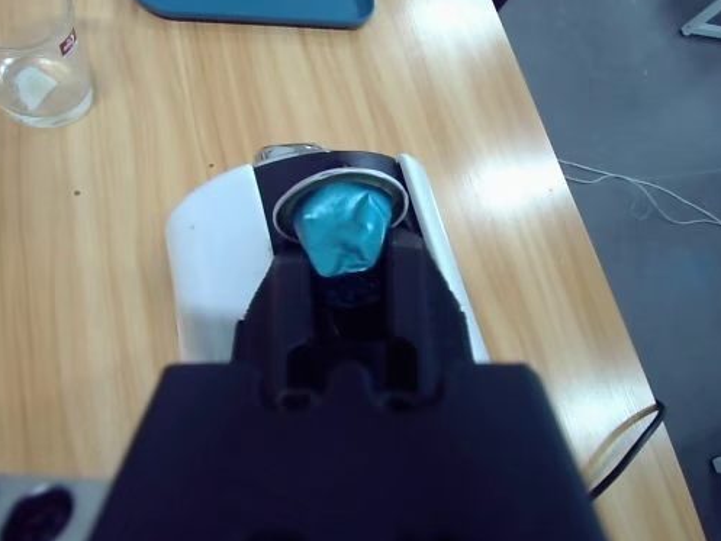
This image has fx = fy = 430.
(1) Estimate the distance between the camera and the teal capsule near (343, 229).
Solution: around 10.7 cm
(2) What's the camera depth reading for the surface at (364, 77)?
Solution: around 42.1 cm
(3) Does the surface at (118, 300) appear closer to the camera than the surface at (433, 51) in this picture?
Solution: yep
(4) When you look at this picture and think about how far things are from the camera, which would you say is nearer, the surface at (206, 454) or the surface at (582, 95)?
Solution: the surface at (206, 454)
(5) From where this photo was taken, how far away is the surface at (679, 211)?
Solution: around 170.5 cm
